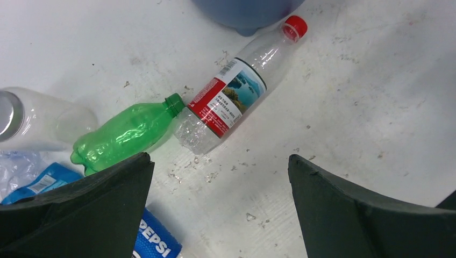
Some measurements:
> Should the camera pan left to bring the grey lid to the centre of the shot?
yes
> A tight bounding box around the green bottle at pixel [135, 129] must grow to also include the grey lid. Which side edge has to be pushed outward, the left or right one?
left
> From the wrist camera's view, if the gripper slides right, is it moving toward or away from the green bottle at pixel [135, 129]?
away from
